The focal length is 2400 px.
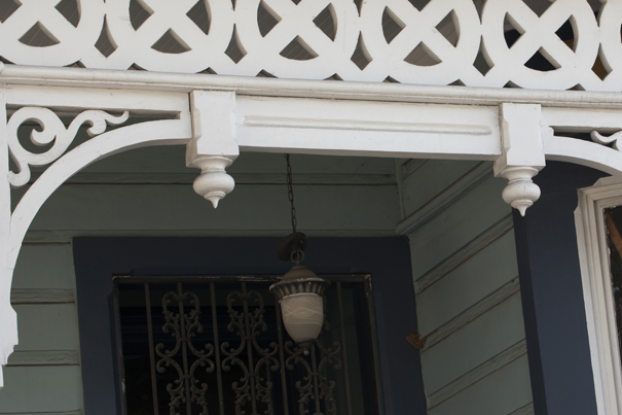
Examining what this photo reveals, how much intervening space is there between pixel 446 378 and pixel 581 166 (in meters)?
1.58

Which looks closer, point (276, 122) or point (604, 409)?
point (276, 122)

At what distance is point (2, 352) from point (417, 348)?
4444 millimetres

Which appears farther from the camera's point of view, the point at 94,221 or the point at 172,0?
the point at 94,221

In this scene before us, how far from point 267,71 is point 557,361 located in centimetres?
203

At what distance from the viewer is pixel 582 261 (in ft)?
28.8

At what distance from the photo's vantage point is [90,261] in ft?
31.3

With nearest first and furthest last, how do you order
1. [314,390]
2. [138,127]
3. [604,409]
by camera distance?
[138,127]
[604,409]
[314,390]

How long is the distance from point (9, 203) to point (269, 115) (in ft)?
3.03

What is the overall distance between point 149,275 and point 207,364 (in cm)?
68

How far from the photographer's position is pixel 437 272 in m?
10.3

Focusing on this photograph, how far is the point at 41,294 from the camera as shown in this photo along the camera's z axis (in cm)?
940

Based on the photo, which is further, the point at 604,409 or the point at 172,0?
the point at 604,409

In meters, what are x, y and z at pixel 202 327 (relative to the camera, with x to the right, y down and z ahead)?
(-0.44, 0.49, 9.77)

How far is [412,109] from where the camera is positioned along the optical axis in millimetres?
7254

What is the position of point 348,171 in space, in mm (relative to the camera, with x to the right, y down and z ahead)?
(165, -160, 10693)

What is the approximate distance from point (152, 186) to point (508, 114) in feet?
9.68

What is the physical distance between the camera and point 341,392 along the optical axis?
1040 cm

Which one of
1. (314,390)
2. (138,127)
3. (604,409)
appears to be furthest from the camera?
(314,390)

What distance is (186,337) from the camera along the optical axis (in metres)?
9.72

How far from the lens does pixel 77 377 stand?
9.28 meters

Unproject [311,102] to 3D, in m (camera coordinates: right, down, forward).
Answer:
(0.00, -0.31, 7.09)

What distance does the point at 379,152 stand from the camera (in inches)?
285
